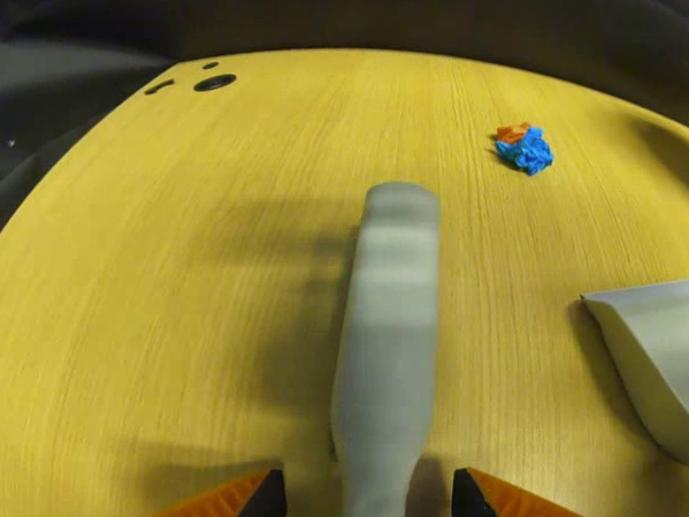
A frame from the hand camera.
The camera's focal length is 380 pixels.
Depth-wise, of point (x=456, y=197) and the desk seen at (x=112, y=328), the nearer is the desk seen at (x=112, y=328).
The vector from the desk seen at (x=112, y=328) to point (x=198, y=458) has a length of 10.8 cm.
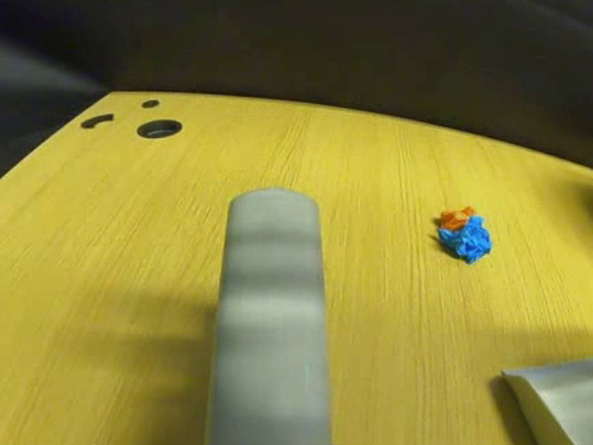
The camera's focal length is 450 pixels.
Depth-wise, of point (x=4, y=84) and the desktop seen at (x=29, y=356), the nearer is the desktop seen at (x=29, y=356).
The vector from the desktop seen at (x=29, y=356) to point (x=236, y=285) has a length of 20.8 cm.
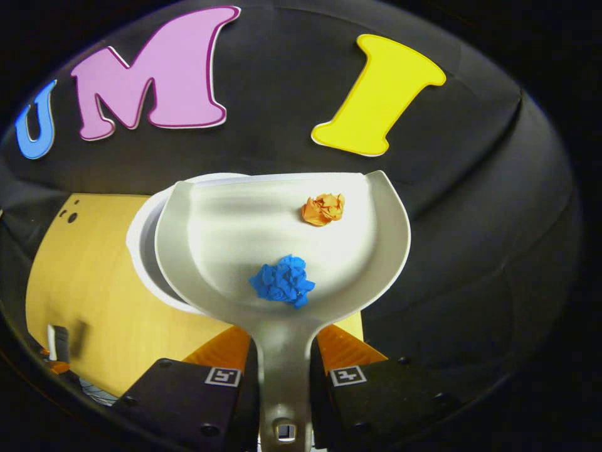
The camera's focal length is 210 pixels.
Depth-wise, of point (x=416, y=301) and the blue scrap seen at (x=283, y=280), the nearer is the blue scrap seen at (x=283, y=280).
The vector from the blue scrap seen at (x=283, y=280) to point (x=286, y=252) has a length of 2.7 cm.
